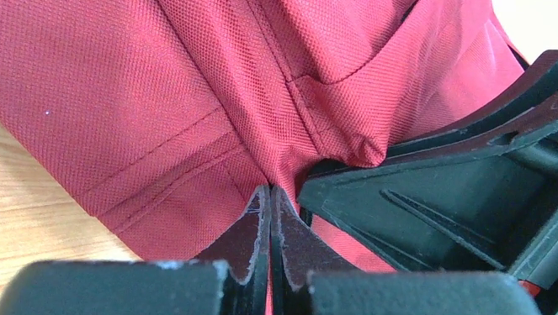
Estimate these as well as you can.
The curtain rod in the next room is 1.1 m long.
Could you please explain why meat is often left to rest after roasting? Resting lets the juices settle, so less is lost when the meat is cut.
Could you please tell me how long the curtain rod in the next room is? 1.1 m
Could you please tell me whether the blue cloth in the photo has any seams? Yes, but the cloth is red, not blue.
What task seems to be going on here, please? The gripper seems to be grasping and handling a piece of cloth, perhaps to fold or straighten it.
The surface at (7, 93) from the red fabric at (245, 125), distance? 7.7 centimetres
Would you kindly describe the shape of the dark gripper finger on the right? A wedge tapering to a blunt tip
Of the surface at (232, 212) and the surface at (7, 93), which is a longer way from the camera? the surface at (232, 212)
